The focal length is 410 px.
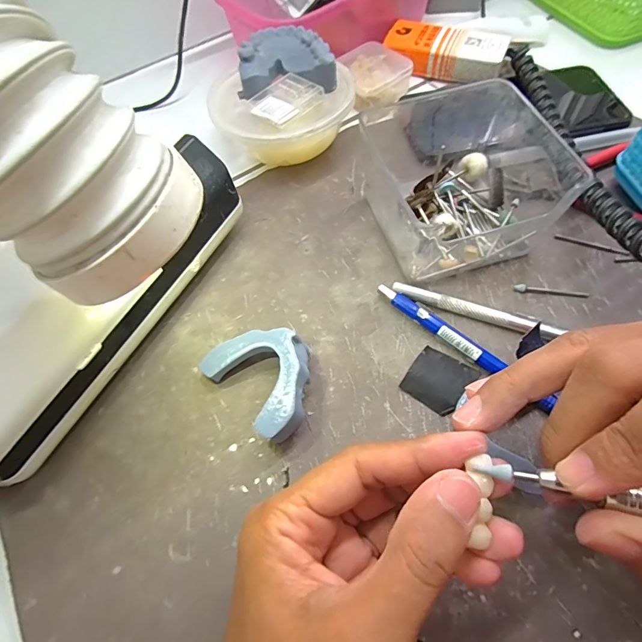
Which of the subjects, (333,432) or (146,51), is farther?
(146,51)

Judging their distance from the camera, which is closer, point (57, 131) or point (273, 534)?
point (57, 131)

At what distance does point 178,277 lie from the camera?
0.23 m

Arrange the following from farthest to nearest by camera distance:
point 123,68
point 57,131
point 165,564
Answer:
point 123,68 > point 165,564 > point 57,131

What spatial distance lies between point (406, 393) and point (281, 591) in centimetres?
11.7

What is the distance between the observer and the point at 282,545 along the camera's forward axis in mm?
137

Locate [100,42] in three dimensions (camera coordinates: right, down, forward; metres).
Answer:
(-0.246, -0.310, 0.453)

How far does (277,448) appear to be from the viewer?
8.24 inches

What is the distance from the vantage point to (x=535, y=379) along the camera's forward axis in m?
0.14

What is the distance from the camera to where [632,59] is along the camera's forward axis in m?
0.41

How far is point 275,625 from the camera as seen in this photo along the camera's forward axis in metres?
0.12

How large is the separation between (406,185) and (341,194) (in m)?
0.05

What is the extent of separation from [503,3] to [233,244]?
0.39 m

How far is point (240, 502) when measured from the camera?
198 millimetres

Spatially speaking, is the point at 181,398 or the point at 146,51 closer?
the point at 181,398

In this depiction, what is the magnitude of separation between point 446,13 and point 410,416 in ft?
1.34

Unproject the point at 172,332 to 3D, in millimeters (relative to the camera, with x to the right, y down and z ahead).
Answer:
(-90, 7, 246)

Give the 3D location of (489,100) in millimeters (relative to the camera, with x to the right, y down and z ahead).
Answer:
(104, -137, 253)

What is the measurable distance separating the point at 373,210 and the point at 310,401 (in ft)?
0.46

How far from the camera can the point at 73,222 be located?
115mm

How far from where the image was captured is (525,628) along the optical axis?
0.17 m

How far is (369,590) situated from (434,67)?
1.236 feet

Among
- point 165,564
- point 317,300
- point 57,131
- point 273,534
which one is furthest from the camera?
point 317,300
